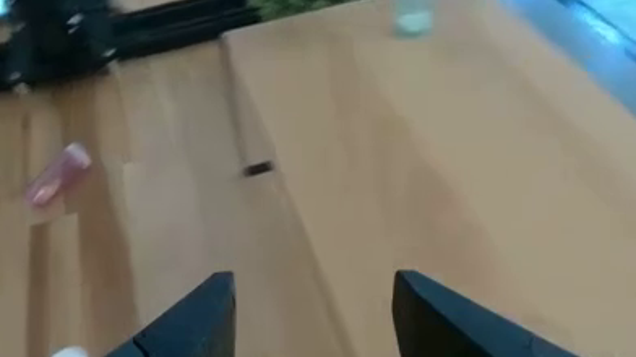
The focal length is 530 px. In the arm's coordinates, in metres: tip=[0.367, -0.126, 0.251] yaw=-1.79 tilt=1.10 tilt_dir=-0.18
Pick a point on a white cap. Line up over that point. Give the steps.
White cap: at (70, 356)
Going straight down, the gripper lands: below the image
Error right in the image ≈ -0.152 m
Error up in the image ≈ 0.087 m
Image right, in the arm's axes = (cos(yaw), sin(yaw)) = (cos(-1.79), sin(-1.79)) = (-0.217, -0.976)
Image up, in the arm's axes = (-sin(yaw), cos(yaw)) = (0.976, -0.217)
Move = error right × image right + error up × image up = -0.152 × (-0.217, -0.976) + 0.087 × (0.976, -0.217) = (0.118, 0.129) m
New position = tip + move = (0.367, -0.126) + (0.118, 0.129) = (0.485, 0.003) m
Distance to move = √(0.118² + 0.129²) = 0.175 m
Lined up before moving (within 0.02 m)? 0.175 ≥ 0.02, so no
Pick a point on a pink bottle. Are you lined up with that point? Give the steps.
Pink bottle: at (70, 166)
Going straight down, the gripper lands: below the image
Error right in the image ≈ -0.224 m
Error up in the image ≈ 0.301 m
Image right, in the arm's axes = (cos(yaw), sin(yaw)) = (cos(-1.79), sin(-1.79)) = (-0.217, -0.976)
Image up, in the arm's axes = (-sin(yaw), cos(yaw)) = (0.976, -0.217)
Move = error right × image right + error up × image up = -0.224 × (-0.217, -0.976) + 0.301 × (0.976, -0.217) = (0.342, 0.153) m
New position = tip + move = (0.367, -0.126) + (0.342, 0.153) = (0.709, 0.027) m
Distance to move = √(0.342² + 0.153²) = 0.375 m
Lined up (within 0.02 m)? 0.375 ≥ 0.02, so no
